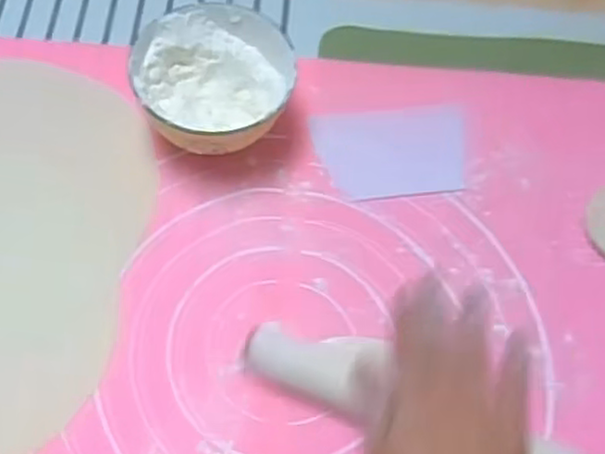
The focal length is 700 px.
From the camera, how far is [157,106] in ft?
1.644

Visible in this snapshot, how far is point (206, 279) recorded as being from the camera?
485mm

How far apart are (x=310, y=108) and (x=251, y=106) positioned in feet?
0.207

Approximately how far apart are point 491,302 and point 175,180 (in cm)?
24.2

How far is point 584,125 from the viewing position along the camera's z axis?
0.556 metres

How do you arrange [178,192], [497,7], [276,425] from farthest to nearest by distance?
[497,7] → [178,192] → [276,425]

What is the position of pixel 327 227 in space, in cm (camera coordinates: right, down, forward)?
(1.6, 0.2, 51.5)

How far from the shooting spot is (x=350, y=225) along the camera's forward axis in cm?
51.9

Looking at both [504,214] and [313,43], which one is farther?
[313,43]

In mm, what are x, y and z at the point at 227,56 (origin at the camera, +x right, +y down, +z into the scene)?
(-58, -126, 538)

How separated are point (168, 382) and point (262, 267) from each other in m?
0.104

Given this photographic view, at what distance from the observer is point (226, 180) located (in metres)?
0.527

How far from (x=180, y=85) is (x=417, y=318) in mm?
248

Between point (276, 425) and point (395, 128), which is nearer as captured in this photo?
point (276, 425)

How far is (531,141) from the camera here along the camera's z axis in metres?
0.556

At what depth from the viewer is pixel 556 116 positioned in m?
0.557

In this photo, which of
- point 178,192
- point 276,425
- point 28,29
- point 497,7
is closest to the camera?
point 276,425

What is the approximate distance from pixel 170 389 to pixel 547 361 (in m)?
0.247

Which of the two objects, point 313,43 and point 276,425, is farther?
point 313,43

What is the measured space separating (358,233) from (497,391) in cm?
14.8

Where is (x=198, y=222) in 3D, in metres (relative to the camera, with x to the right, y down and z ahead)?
(-0.076, -0.003, 0.508)

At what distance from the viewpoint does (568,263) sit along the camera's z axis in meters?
0.528

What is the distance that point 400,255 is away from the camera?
507 mm
